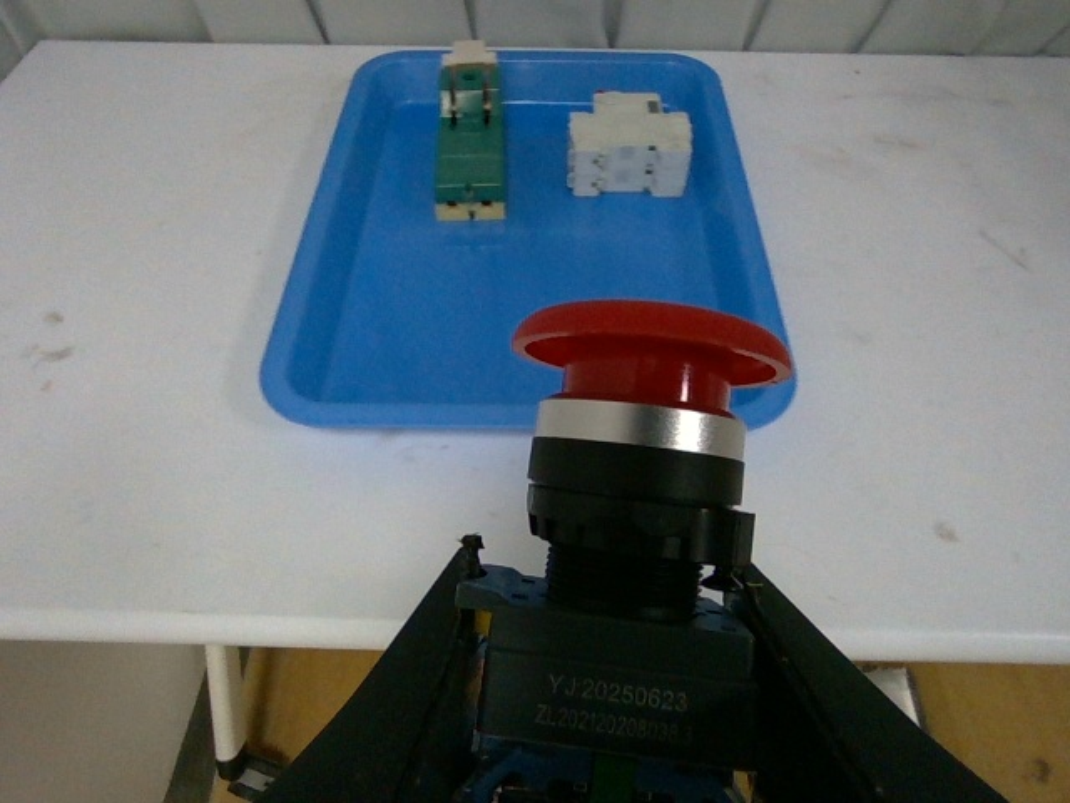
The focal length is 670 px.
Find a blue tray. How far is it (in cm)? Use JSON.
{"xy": [361, 335], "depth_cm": 37.2}
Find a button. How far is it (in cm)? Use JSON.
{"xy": [644, 419], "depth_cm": 7.9}
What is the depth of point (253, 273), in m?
0.400
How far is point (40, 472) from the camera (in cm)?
32.4
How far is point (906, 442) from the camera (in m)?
0.337
